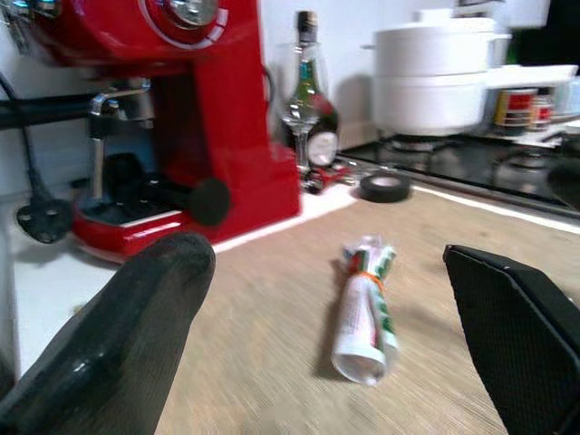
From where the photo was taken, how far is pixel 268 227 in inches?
16.61

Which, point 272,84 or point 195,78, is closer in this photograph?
point 195,78

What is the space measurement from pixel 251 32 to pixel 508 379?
36.1 centimetres

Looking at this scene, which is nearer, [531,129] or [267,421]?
[267,421]

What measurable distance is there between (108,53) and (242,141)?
13.9 centimetres

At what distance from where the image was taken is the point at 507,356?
74 millimetres

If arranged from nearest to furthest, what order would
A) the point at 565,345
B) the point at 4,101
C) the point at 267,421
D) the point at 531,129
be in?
the point at 565,345 → the point at 267,421 → the point at 4,101 → the point at 531,129

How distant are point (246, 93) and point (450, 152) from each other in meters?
0.392

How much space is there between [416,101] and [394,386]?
1.562 ft

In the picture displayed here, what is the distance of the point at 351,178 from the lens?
540mm

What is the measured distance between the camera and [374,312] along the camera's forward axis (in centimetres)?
23.2

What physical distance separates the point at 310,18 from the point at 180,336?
540mm

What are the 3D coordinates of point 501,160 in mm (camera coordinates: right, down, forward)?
(300, -81, 526)

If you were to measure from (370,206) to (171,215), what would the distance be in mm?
238

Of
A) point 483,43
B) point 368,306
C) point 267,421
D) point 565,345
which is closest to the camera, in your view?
point 565,345

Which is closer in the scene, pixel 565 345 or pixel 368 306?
pixel 565 345

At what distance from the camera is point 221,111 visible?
1.171ft

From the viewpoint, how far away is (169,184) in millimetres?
398

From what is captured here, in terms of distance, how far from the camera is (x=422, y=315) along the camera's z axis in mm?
265

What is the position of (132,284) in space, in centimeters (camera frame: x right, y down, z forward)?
(-2.9, 1.2, 6.7)

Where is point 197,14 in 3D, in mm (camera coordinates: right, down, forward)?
(-80, -168, 305)

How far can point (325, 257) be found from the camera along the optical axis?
352 millimetres

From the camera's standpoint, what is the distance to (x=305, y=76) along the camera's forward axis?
551mm
